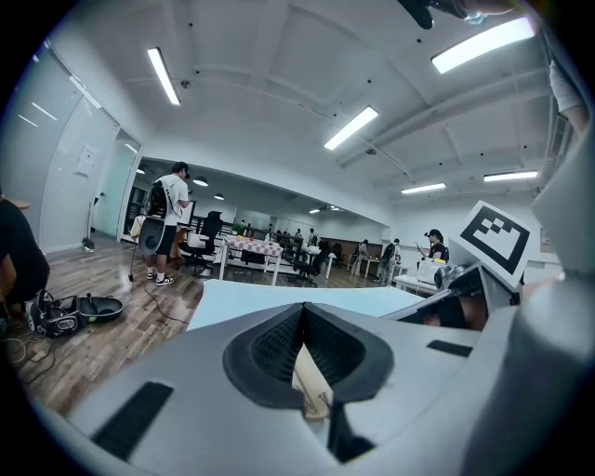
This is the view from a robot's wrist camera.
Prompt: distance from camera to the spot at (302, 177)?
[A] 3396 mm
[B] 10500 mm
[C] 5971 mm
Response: [A] 3396 mm

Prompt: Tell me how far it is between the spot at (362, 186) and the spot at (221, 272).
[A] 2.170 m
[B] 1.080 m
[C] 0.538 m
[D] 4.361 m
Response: [D] 4.361 m

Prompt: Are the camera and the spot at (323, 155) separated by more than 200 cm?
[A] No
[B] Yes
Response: [B] Yes

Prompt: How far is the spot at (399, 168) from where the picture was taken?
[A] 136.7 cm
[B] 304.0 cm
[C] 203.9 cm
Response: [B] 304.0 cm

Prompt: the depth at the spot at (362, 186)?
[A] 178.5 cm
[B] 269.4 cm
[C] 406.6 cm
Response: [C] 406.6 cm

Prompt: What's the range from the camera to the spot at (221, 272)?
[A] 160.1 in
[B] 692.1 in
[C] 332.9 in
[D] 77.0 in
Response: [D] 77.0 in

